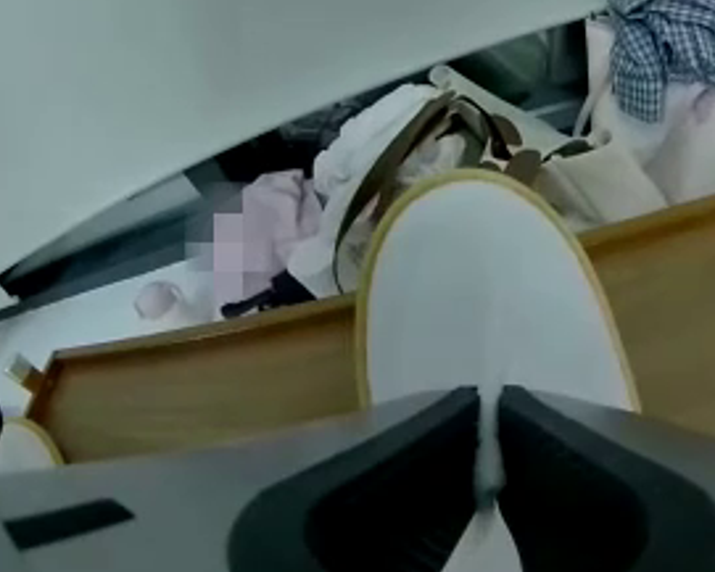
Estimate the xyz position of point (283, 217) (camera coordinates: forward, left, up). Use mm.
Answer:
(678, 124, 110)

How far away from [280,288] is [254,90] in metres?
0.30

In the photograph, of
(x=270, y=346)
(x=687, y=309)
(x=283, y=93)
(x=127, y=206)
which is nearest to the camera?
(x=687, y=309)

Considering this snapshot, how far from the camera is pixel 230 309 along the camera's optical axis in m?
0.70

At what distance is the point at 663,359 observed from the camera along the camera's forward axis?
15.5 centimetres

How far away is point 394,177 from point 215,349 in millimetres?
276

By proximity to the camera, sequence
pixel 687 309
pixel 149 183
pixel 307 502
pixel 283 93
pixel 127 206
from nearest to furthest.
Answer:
pixel 307 502 → pixel 687 309 → pixel 283 93 → pixel 149 183 → pixel 127 206

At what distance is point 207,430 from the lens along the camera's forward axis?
0.27 metres

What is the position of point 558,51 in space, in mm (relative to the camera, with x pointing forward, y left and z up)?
(646, -388, 481)

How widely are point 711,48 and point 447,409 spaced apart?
48.0 centimetres

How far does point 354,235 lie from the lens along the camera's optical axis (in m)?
0.52

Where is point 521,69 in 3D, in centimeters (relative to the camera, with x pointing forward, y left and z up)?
(69.5, -32.0, 44.9)

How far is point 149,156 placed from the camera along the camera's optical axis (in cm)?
66.2

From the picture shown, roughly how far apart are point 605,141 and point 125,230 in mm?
1202

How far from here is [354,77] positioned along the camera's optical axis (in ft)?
1.82

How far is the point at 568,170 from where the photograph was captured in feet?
1.06

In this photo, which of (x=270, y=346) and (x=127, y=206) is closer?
(x=270, y=346)

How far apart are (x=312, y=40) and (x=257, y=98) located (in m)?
0.13

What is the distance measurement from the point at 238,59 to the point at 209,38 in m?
0.05

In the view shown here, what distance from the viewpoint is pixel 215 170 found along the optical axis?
69.3cm

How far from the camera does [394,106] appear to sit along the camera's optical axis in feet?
1.66

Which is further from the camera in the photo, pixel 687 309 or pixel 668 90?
pixel 668 90

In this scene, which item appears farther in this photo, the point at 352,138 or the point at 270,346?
the point at 352,138
